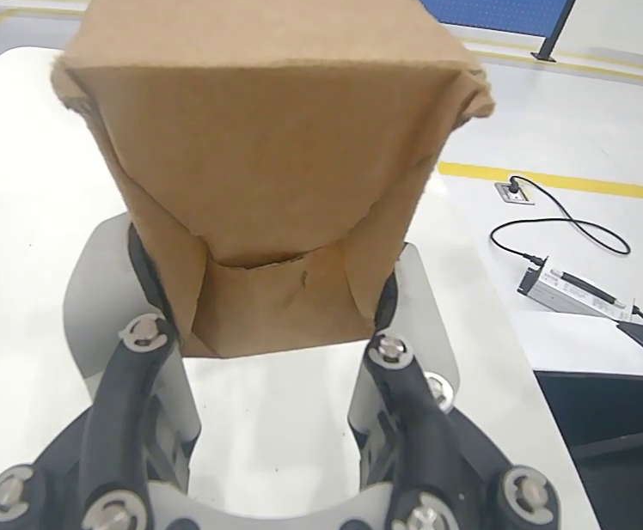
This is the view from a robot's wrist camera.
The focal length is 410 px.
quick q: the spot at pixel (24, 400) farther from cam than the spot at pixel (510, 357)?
no
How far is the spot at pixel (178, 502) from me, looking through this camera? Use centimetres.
roughly 6.0 centimeters
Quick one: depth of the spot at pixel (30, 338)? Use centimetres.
roughly 23.9 centimeters
